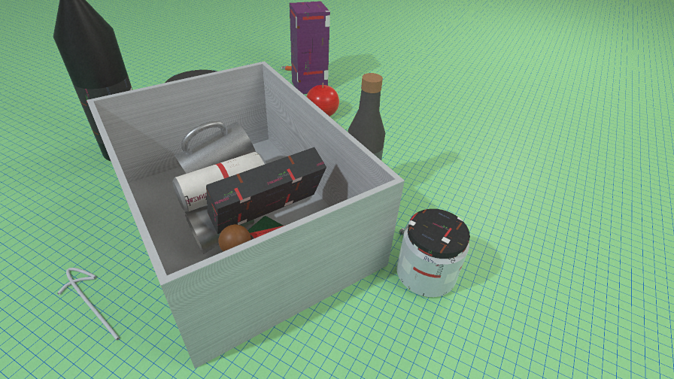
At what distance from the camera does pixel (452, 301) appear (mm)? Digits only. 580
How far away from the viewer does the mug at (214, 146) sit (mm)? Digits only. 645
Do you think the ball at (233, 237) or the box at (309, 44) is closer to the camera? ball
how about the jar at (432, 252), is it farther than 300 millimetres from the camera yes
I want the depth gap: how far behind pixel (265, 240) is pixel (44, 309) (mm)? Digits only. 116
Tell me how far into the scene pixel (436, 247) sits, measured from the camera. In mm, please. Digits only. 523
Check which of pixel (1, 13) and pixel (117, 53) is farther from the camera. pixel (1, 13)
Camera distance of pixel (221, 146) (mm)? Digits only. 647
